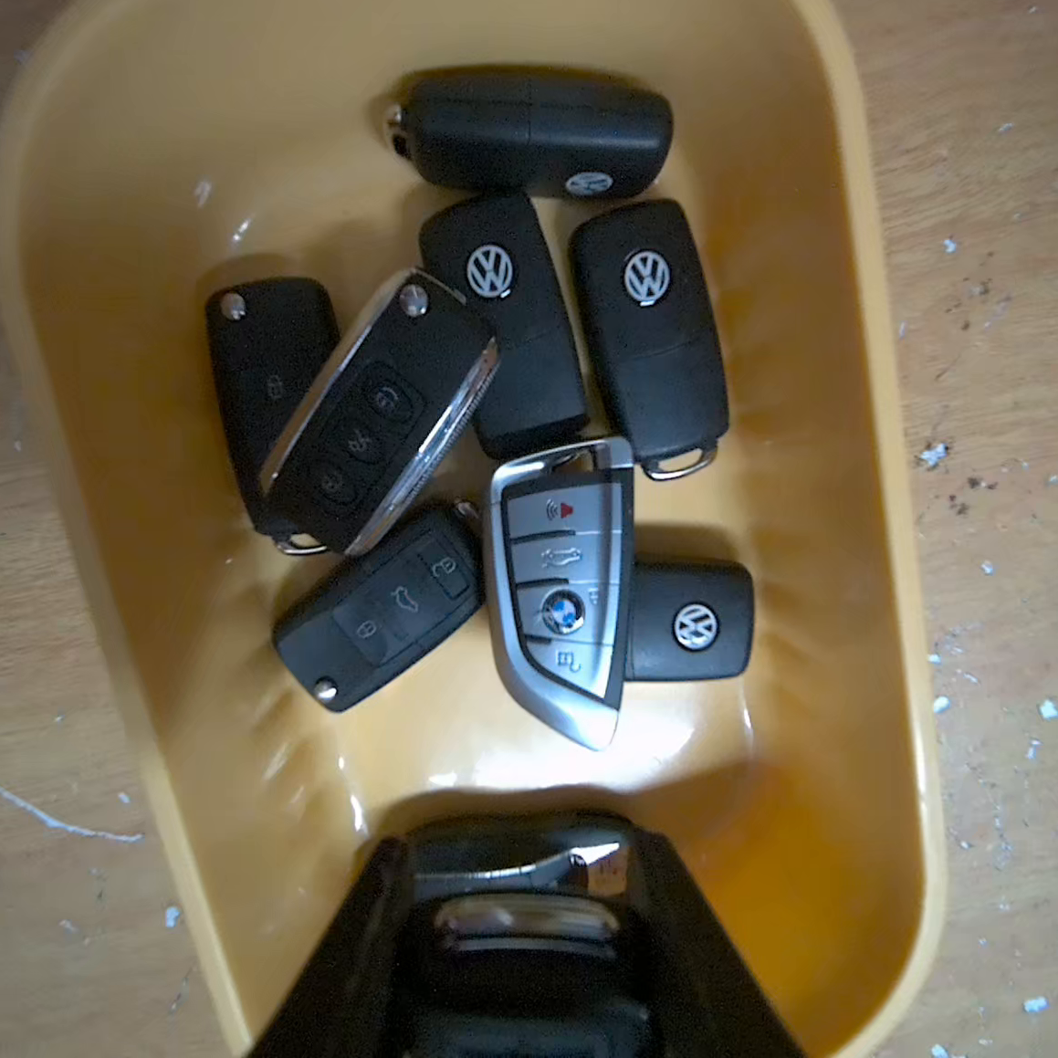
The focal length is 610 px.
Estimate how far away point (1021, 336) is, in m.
0.187
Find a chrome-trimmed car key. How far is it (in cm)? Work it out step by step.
Position in the image: (382, 416)
Opposite edges: (304, 531), (461, 296)
Span in pixels = √((461 − 304)² + (531 − 296)²) = 283 px
True span ≈ 6.9 cm
Depth = focal length × true span ÷ span in pixels = 610 × 6.9 ÷ 283 = 14.9 cm
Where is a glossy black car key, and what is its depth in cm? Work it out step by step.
Position in the image: (400, 595)
Opposite edges: (296, 677), (476, 538)
Span in pixels = √((476 − 296)² + (677 − 538)²) = 227 px
True span ≈ 6.4 cm
Depth = focal length × true span ÷ span in pixels = 610 × 6.4 ÷ 227 = 17.2 cm
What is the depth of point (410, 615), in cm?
17.2
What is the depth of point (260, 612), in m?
0.177
